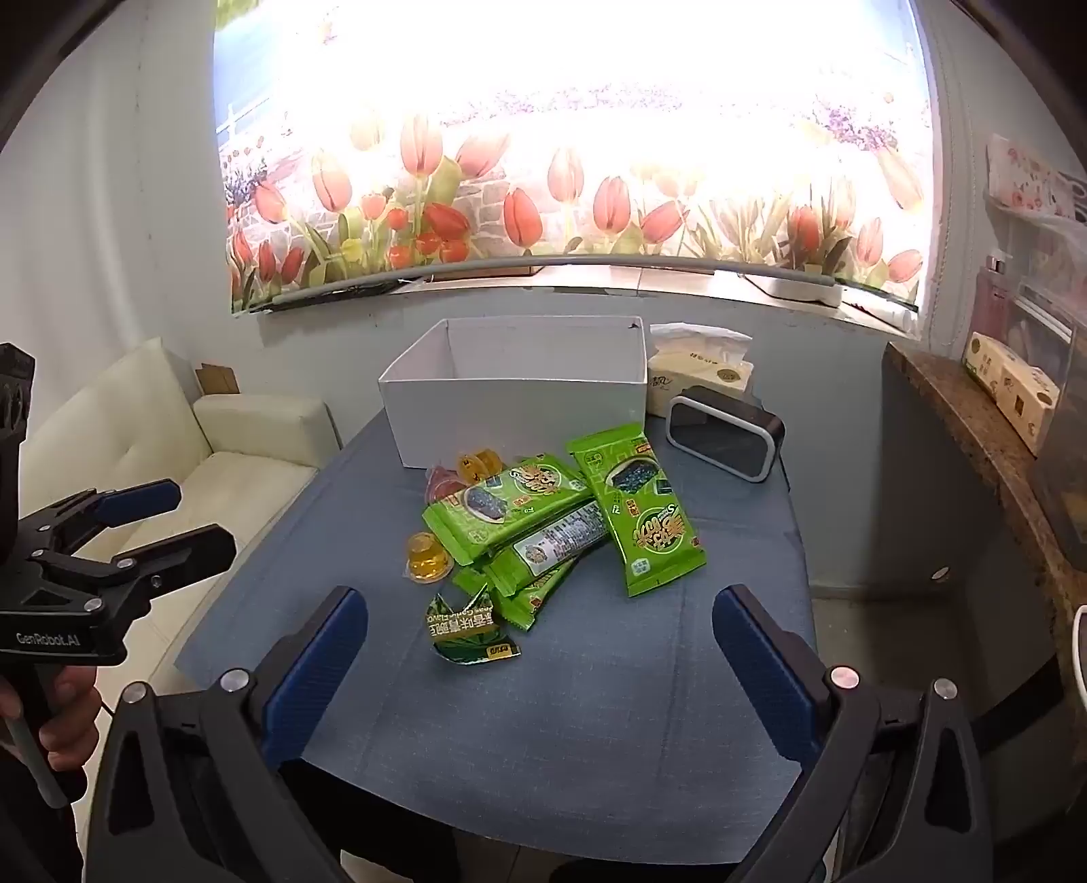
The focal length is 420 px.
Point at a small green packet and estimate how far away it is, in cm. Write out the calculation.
Position in the image: (651, 528)
Opposite edges: (607, 430), (669, 581)
Size in the image = √((669 − 607)² + (581 − 430)²) = 163 px
Physical size ≈ 14.8 cm
Depth = focal length × physical size / size in the image = 420 × 14.8 / 163 = 38.1 cm
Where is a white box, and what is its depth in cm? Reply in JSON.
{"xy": [507, 384], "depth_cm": 40.2}
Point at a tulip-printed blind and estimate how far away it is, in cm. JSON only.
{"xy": [424, 133], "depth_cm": 50.0}
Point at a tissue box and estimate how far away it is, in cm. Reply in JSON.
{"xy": [673, 372], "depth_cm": 49.4}
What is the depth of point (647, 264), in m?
0.595
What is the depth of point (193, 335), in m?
0.984
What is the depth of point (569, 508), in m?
0.367
